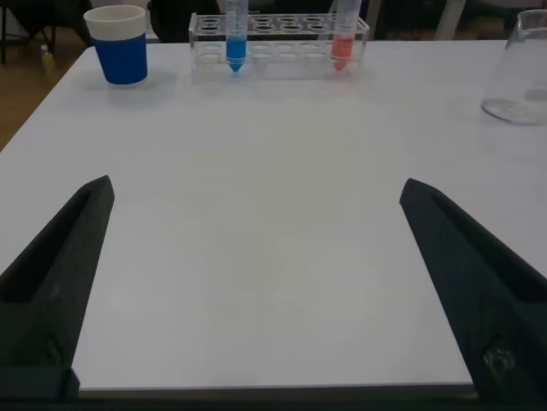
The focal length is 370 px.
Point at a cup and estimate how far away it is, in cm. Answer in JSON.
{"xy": [116, 22], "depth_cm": 44.0}
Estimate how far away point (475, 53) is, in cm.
60.6
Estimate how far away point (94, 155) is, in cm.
38.9
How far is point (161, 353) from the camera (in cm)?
22.6
